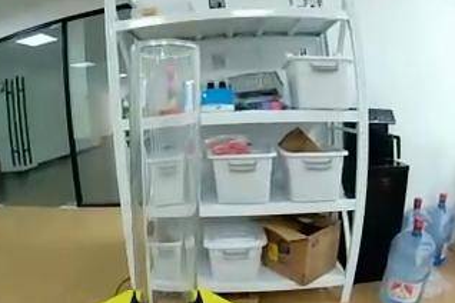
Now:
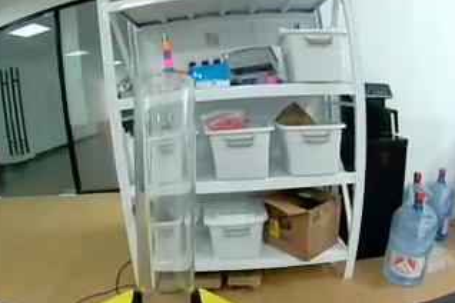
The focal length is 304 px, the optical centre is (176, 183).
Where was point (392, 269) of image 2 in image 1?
[389, 294]
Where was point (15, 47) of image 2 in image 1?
[21, 57]
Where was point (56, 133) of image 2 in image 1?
[59, 144]
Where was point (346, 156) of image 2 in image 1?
[348, 182]
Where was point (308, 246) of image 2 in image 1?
[306, 271]
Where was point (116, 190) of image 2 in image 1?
[117, 205]
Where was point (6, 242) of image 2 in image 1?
[5, 252]
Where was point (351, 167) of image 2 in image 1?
[351, 194]
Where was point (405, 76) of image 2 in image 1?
[409, 101]
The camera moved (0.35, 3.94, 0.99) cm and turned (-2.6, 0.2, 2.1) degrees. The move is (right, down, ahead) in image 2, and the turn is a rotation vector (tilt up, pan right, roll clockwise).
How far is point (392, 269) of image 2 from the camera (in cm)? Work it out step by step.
Match in image 1: (389, 294)
Lens distortion: too large to triangulate
Depth by eye ~ 124.8 cm
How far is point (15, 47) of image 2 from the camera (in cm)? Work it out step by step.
Match in image 1: (21, 57)
Lens distortion: too large to triangulate
Depth by eye ~ 319.7 cm
